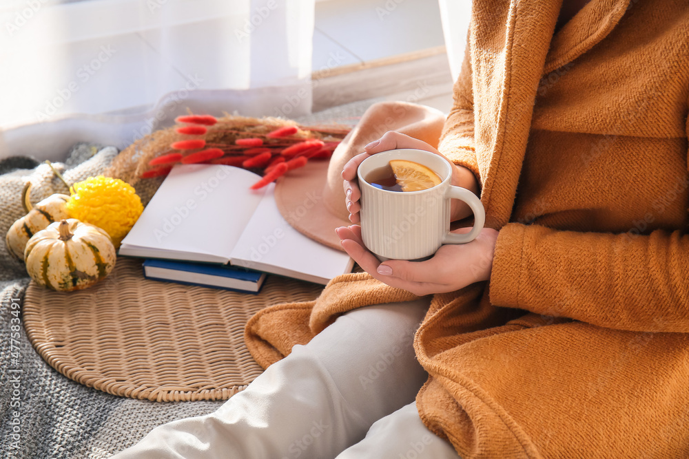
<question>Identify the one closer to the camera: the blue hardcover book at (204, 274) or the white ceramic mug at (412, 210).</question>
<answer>The white ceramic mug, I think.</answer>
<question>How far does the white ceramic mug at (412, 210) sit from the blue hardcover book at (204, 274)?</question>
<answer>About 39.8cm, straight-line.</answer>
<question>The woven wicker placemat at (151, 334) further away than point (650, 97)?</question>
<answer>Yep.</answer>
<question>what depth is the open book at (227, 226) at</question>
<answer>Depth: 117.3cm.</answer>
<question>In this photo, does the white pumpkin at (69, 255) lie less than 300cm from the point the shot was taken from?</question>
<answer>Yep.</answer>
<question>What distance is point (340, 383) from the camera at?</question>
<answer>About 89.2cm from the camera.</answer>
